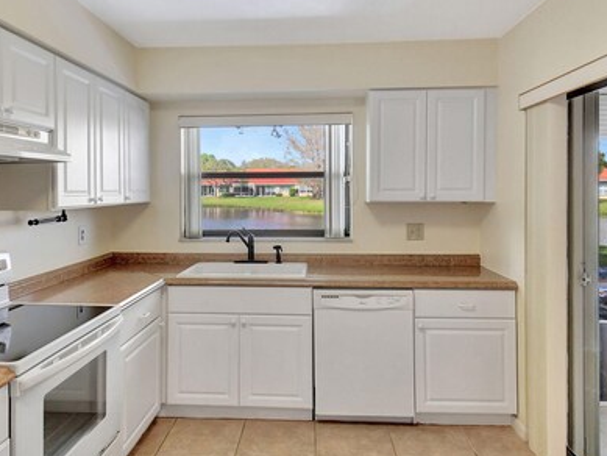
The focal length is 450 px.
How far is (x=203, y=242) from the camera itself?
3311 mm

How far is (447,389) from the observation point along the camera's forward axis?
271 centimetres

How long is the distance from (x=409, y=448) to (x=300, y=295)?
101 cm

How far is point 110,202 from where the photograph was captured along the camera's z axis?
259 centimetres

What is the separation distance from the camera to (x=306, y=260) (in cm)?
327

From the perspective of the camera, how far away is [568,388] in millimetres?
2393

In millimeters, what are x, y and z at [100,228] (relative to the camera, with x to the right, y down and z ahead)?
(-1432, 1, 3120)

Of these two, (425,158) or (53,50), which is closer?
(53,50)

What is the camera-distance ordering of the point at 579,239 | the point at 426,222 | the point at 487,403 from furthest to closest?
the point at 426,222 → the point at 487,403 → the point at 579,239

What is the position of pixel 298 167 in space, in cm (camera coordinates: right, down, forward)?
(-4, -46, 338)

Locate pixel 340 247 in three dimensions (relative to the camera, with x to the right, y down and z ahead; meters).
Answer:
(0.27, 0.14, 3.29)

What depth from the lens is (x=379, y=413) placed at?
271 centimetres

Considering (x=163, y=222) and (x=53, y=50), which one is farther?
(x=163, y=222)

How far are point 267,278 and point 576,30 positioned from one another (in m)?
1.99

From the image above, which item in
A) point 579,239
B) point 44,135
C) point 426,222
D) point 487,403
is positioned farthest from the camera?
point 426,222

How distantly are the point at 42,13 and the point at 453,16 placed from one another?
2089 millimetres

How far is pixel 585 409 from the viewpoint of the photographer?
2318mm

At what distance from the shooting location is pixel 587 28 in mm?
1941

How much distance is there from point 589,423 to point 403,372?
92cm

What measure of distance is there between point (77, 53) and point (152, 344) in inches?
63.6

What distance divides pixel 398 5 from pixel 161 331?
2287 millimetres

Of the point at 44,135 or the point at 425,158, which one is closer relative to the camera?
the point at 44,135

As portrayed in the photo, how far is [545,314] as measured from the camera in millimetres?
2358
